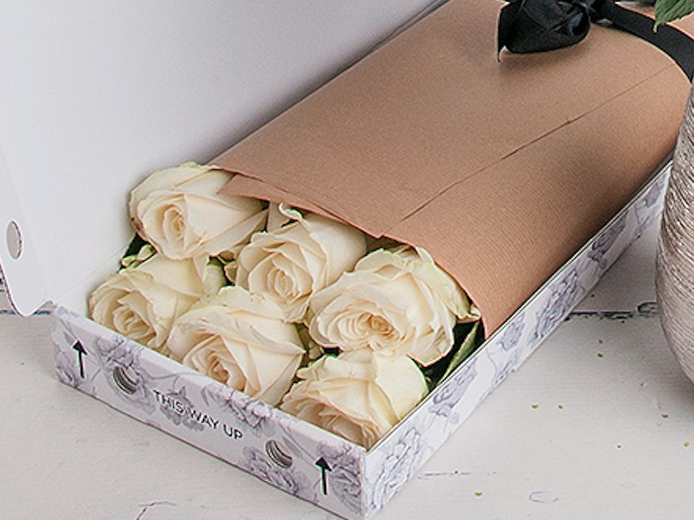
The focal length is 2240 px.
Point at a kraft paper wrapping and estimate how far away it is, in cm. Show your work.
Location: (480, 138)
Endpoints: (231, 191), (687, 84)
Apparent span = √((687 − 231)² + (191 − 84)²) = 468 px
Real span ≈ 28.4 cm
Distance from the camera = focal length × real span ÷ apparent span = 2240 × 28.4 ÷ 468 = 135.9 cm
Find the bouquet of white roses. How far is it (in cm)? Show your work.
Location: (285, 303)
Endpoints: (129, 249), (457, 363)
Apparent span = √((457 − 129)² + (363 − 249)²) = 347 px
Real span ≈ 19.2 cm
Distance from the camera = focal length × real span ÷ apparent span = 2240 × 19.2 ÷ 347 = 123.9 cm
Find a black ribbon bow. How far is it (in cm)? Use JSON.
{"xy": [580, 4], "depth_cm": 146.3}
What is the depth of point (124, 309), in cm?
127.0
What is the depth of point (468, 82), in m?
1.416
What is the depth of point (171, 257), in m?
1.282
